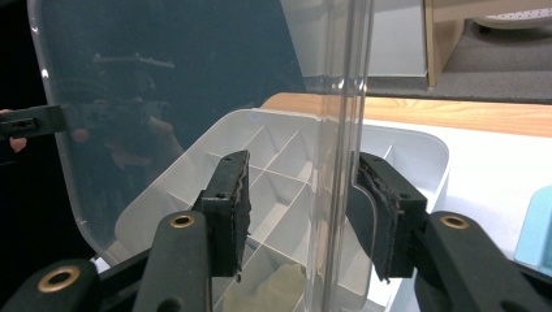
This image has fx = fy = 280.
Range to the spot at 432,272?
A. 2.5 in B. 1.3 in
A

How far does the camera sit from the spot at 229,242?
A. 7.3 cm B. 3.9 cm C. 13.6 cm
A

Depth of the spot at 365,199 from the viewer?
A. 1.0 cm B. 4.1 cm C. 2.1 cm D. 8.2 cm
D

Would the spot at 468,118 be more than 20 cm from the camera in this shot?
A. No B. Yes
B

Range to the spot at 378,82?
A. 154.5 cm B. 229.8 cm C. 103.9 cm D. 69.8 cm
A

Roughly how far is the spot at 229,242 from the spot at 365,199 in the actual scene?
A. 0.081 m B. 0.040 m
B

